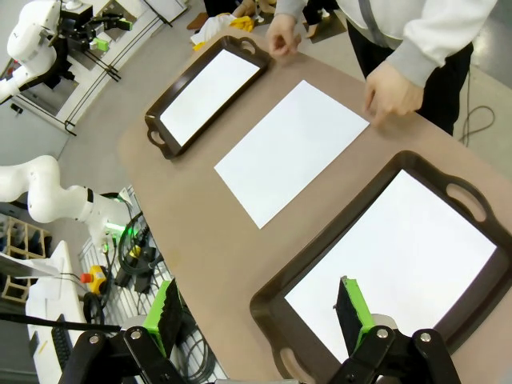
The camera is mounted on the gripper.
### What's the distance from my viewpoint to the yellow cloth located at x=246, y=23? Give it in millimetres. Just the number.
2300

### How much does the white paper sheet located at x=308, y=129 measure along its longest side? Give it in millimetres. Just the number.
292

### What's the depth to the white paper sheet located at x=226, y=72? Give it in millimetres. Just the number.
784

